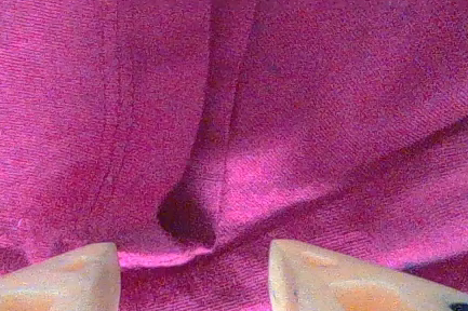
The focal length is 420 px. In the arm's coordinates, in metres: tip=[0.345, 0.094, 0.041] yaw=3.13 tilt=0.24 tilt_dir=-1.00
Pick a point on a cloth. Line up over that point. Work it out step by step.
Cloth: pixel (184, 52)
Going straight down, the gripper lands at: (202, 218)
Offset right in the picture ≈ -0.005 m
Offset up in the picture ≈ 0.044 m
Picture right, in the arm's axes = (cos(yaw), sin(yaw)) = (cos(3.13), sin(3.13)) = (-1.000, 0.012)
Picture up, in the arm's axes = (-sin(yaw), cos(yaw)) = (-0.012, -1.000)
Move = offset right * picture right + offset up * picture up = -0.005 * (-1.000, 0.012) + 0.044 * (-0.012, -1.000) = (0.004, -0.044) m
Target = tip + move = (0.345, 0.094) + (0.004, -0.044) = (0.349, 0.050) m
Distance to move = sqrt(0.004^2 + (-0.044)^2) = 0.044 m
Lined up before the move (within 0.02 m)? 0.044 >= 0.02, so no
